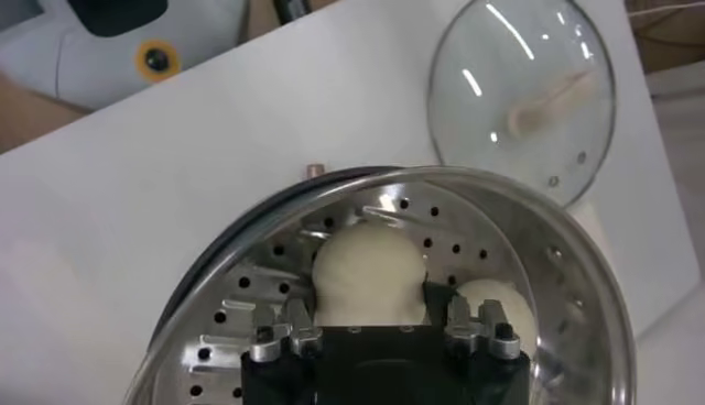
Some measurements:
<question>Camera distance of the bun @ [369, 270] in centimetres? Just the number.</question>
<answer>22.6</answer>
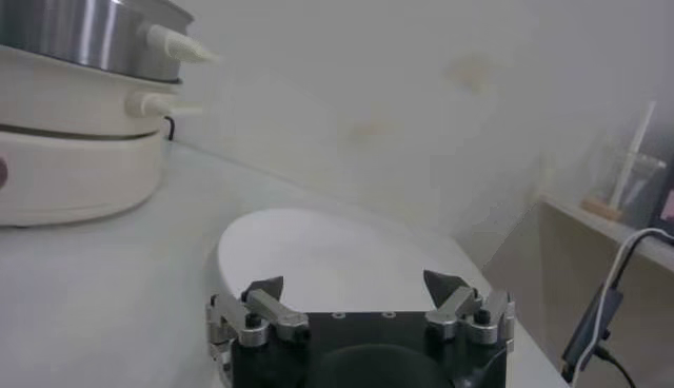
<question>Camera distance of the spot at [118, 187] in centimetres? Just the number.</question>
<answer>34.7</answer>
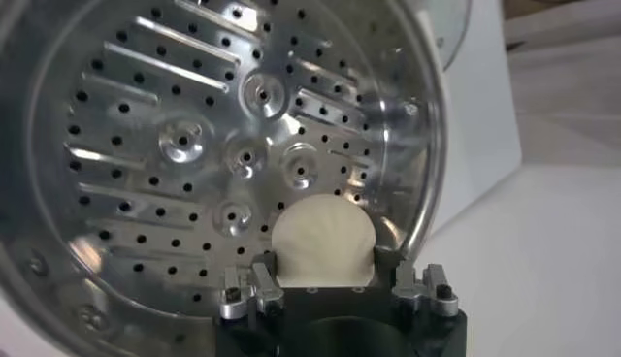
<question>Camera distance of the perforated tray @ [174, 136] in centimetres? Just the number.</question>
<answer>23.7</answer>
